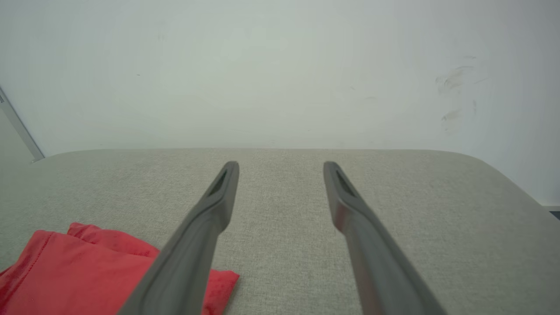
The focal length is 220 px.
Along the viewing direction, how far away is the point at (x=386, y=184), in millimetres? About 337 mm.
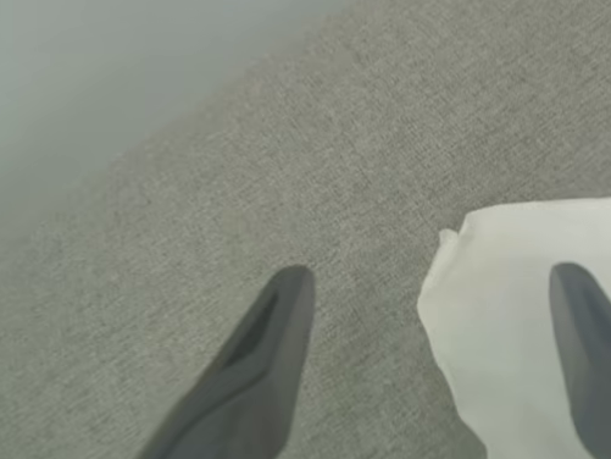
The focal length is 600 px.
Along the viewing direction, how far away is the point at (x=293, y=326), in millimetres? About 95 mm.
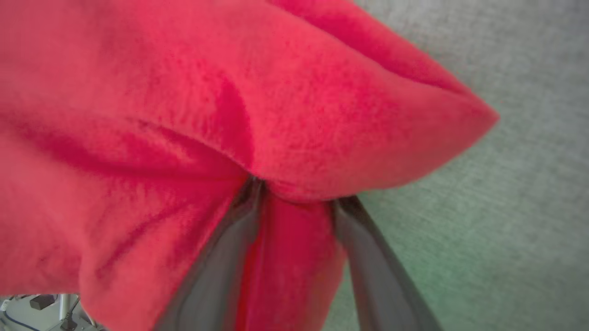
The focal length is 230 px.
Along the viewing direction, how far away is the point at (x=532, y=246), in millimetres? About 64 mm.
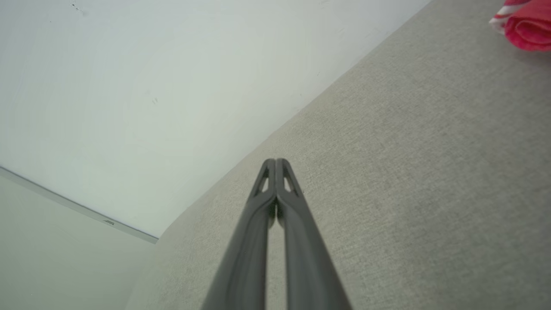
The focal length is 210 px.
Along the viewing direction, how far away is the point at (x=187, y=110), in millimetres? About 622 mm.
